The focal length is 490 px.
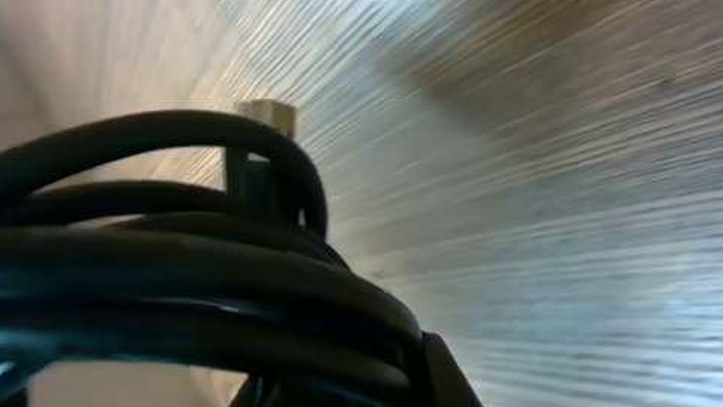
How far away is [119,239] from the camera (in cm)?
6.2

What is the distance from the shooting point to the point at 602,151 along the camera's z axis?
12.9 cm

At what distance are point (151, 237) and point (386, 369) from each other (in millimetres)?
40

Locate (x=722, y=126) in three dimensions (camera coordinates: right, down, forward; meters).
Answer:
(0.081, -0.017, 0.105)

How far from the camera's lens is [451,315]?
0.701 feet

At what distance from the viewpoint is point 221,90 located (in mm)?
278

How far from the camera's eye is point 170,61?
0.309 m

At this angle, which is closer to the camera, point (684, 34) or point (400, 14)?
point (684, 34)

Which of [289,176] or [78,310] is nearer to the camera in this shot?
[78,310]

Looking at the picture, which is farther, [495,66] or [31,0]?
[31,0]

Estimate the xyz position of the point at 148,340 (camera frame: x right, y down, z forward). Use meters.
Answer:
(-0.026, 0.017, 0.062)

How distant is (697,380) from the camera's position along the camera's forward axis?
14.0 centimetres

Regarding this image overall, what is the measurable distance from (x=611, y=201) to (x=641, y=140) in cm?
2.1

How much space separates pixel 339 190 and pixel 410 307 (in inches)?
2.54

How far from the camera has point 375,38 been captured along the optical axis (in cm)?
17.1

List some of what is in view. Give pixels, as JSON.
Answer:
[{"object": "cables", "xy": [142, 277]}]

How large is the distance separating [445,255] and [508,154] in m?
0.060

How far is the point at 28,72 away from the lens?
2.254 feet
